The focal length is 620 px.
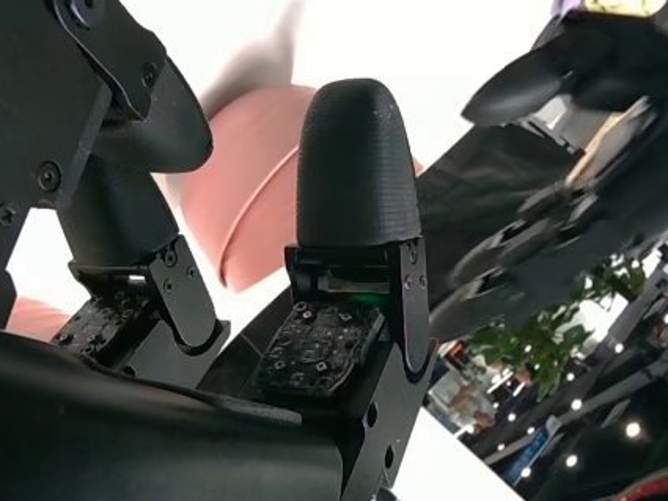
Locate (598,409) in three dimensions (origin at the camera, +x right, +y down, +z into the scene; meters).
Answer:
(2.384, 1.433, 5.431)

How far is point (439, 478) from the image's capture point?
2.128 metres

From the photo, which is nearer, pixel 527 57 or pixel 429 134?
pixel 527 57

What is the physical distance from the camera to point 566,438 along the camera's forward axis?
554.9 cm

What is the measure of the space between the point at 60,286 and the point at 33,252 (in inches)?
1.64

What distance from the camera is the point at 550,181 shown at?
45.60 inches

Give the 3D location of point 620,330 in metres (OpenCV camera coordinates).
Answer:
(2.601, 0.728, 5.497)

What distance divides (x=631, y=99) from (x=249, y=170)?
0.583 ft

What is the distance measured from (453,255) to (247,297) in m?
0.546

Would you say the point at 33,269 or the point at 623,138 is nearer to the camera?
the point at 623,138

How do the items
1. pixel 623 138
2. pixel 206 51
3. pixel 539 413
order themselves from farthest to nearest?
pixel 539 413 → pixel 206 51 → pixel 623 138

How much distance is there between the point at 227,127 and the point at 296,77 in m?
0.071

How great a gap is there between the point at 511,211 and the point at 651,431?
16.342 feet

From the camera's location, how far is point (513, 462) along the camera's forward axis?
5769mm

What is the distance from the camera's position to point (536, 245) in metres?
0.270

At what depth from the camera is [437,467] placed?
2142 millimetres

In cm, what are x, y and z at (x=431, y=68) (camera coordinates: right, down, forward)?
(8.6, -16.0, 55.0)

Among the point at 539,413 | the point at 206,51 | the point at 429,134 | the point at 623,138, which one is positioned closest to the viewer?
the point at 623,138

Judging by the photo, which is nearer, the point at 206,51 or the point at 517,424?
the point at 206,51

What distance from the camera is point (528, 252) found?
272mm

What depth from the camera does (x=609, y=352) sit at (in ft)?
18.117

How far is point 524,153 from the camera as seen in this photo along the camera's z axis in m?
1.163

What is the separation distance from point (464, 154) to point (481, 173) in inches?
1.83
